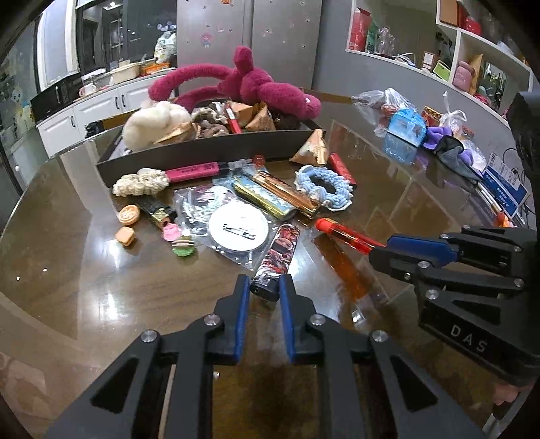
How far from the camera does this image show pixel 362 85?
34.95 inches

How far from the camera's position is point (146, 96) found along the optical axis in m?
1.17

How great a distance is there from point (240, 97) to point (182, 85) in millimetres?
1006

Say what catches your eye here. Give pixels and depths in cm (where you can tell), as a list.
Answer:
- patterned lighter (278, 258): 14.5 cm
- bagged round badge (238, 231): 17.6 cm
- worktop (84, 280)

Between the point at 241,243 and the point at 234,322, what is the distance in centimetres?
9.4

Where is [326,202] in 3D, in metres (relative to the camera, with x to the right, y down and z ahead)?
(0.063, -0.024, 0.206)

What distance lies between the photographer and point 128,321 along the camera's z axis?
0.12 metres

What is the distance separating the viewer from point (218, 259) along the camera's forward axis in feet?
0.55

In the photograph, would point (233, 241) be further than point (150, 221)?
No

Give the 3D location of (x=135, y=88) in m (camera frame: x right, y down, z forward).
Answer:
(-0.982, -1.040, 1.086)

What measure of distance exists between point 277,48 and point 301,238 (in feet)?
4.42

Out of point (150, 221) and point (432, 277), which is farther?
point (150, 221)

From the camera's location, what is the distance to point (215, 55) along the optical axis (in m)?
0.88

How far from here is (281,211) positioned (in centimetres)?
19.0

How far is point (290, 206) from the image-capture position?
7.67 inches

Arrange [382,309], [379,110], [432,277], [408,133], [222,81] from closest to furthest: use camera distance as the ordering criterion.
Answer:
[432,277]
[382,309]
[222,81]
[408,133]
[379,110]

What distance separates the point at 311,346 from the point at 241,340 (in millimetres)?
27

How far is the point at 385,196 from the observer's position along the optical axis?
0.25 metres
